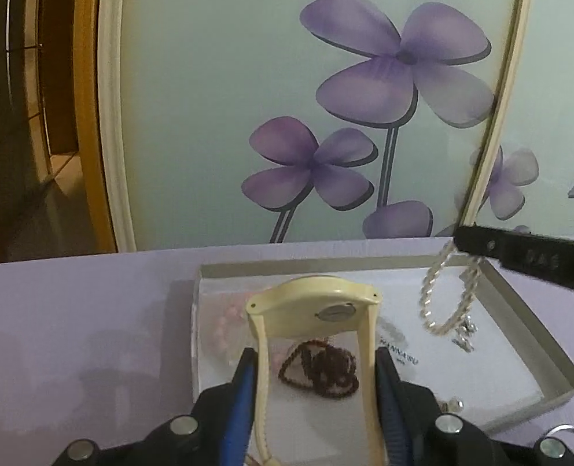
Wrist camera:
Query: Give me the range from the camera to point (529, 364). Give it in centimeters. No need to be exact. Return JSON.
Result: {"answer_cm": 25}
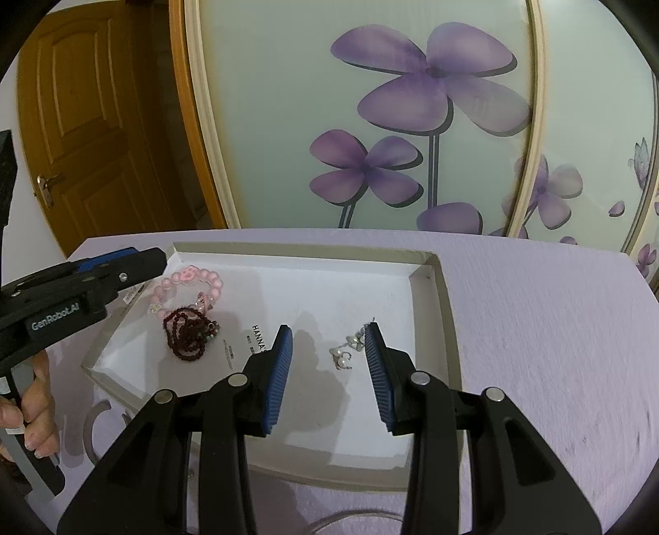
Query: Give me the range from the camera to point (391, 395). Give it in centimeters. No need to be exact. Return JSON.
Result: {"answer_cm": 7}
